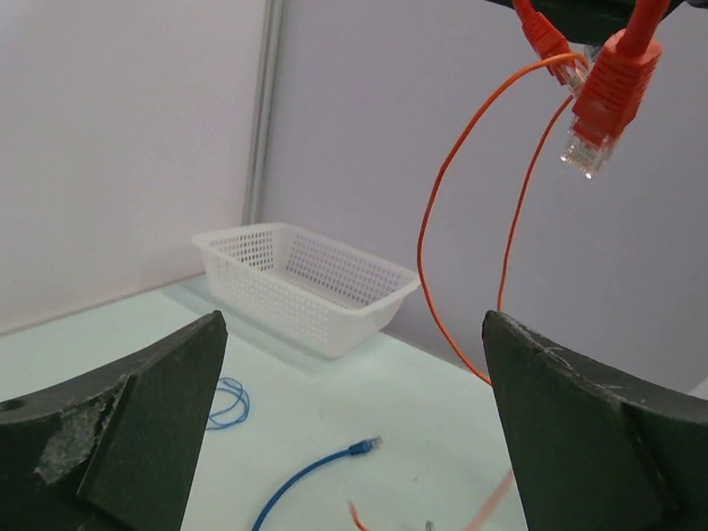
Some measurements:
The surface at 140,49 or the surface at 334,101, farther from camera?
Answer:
surface at 334,101
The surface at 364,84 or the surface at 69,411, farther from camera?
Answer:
surface at 364,84
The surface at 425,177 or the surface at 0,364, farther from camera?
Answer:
surface at 425,177
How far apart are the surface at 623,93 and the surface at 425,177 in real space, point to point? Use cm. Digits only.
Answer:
68.5
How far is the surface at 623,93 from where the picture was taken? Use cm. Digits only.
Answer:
10.5
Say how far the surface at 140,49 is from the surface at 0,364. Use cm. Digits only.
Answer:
46.5
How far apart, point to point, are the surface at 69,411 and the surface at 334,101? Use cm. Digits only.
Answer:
82.8
